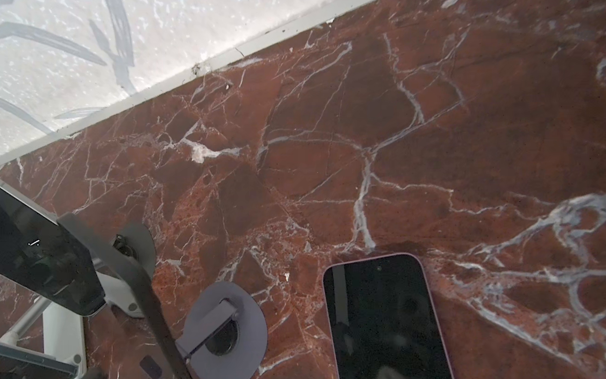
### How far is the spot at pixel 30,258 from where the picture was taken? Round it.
22cm

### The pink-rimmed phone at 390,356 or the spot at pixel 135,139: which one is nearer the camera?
the pink-rimmed phone at 390,356

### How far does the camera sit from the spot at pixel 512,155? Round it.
26cm

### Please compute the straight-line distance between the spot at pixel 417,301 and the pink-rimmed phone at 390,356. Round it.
4cm

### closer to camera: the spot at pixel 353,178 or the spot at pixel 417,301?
the spot at pixel 417,301

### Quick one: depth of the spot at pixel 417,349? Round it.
22cm

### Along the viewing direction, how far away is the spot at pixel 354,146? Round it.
29cm

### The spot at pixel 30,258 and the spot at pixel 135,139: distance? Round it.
20cm

